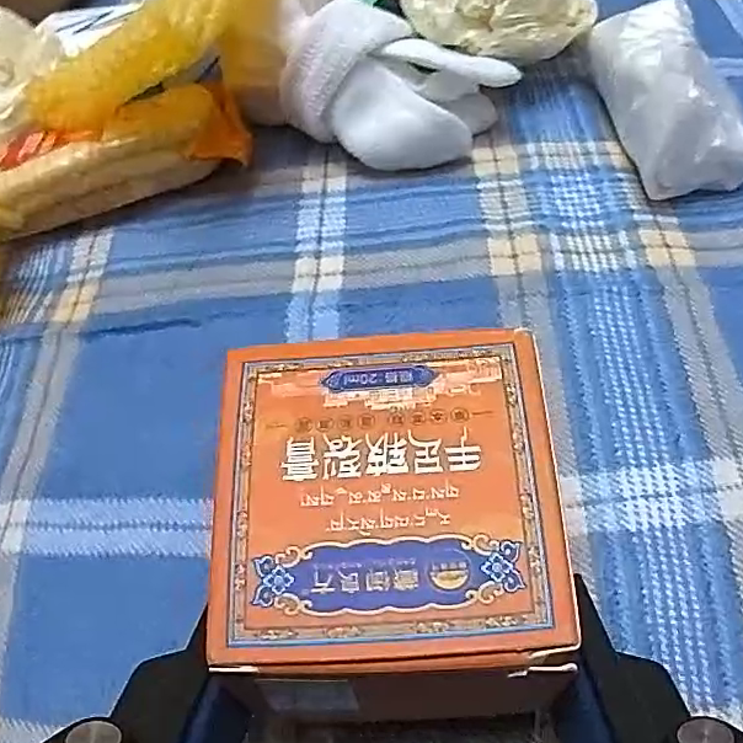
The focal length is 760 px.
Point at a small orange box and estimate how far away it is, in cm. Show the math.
Location: (394, 575)
Edge pixels: (212, 541), (562, 517)
Apparent size = sqrt((562 - 212)^2 + (541 - 517)^2) = 351 px
True size: about 4.3 cm
Depth = focal length * true size / apparent size = 760 * 4.3 / 351 = 9.3 cm
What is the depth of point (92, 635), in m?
0.132
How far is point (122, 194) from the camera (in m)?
0.194
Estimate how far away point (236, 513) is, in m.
0.093
